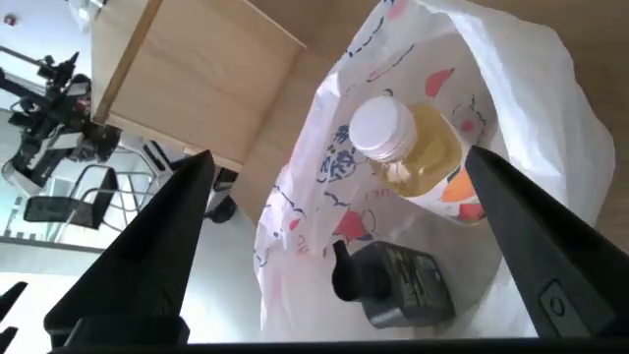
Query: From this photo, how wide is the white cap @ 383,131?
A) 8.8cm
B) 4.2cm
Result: B
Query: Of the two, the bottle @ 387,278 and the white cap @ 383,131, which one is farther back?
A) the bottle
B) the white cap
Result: A
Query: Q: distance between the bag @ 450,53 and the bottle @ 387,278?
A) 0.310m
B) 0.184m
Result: B
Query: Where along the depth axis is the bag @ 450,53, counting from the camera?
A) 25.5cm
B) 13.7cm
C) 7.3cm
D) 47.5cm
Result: A
